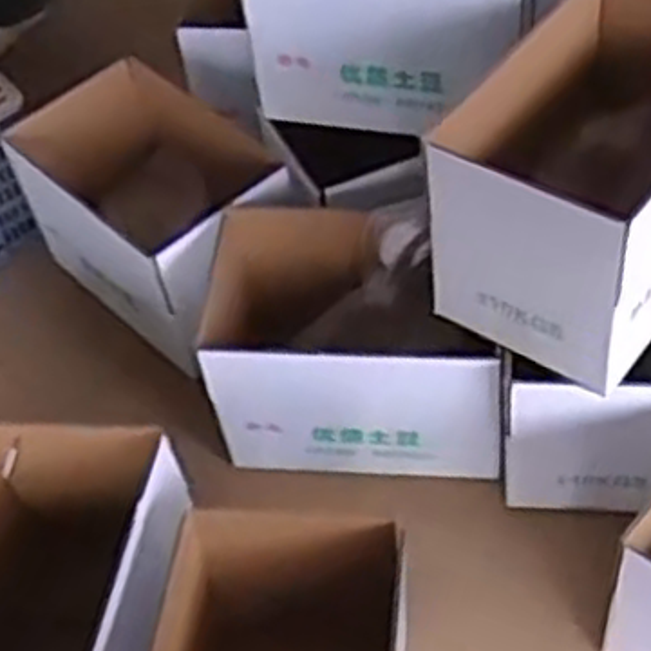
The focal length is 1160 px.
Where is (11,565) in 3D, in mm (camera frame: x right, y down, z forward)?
(-392, 299, 1482)

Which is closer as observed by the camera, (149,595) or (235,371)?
(149,595)

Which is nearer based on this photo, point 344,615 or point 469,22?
point 344,615

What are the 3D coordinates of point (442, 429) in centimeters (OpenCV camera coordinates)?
(15.8, 14.0, 156.7)

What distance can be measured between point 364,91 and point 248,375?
451 millimetres

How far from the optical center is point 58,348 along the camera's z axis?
2.05 metres

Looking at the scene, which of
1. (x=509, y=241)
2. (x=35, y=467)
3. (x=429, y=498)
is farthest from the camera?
(x=429, y=498)

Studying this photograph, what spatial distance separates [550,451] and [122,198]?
34.27 inches

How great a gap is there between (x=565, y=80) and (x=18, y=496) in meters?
0.87

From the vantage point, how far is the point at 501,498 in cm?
162.3

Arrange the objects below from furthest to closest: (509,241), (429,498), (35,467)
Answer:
(429,498)
(35,467)
(509,241)

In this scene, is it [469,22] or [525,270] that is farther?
[469,22]

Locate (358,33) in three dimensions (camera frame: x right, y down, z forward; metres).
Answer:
(0.047, -0.406, 1.598)

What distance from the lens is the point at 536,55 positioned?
4.829ft

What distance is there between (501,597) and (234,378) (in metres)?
0.46

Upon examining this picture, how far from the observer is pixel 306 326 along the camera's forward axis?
67.42 inches

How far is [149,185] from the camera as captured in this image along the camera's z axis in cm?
196.1

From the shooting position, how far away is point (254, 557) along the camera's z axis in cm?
132.9

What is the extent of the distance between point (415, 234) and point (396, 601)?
536mm

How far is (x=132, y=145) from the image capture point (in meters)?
1.92

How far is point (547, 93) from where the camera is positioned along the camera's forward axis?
1.50m

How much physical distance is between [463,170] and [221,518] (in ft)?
1.58

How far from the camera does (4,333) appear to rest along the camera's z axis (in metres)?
2.03
